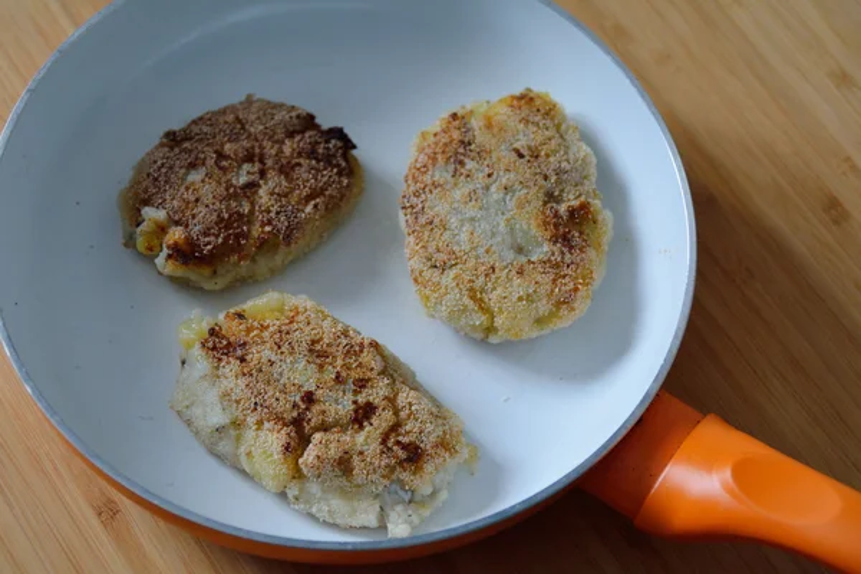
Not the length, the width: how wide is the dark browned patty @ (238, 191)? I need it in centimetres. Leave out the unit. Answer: 6.3
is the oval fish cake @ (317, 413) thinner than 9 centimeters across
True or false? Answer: true
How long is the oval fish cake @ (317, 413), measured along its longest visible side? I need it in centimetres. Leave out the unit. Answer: 10.7
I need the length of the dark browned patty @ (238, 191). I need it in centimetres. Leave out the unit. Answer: 8.9
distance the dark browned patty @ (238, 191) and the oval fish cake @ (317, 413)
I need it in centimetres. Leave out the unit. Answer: 9.3
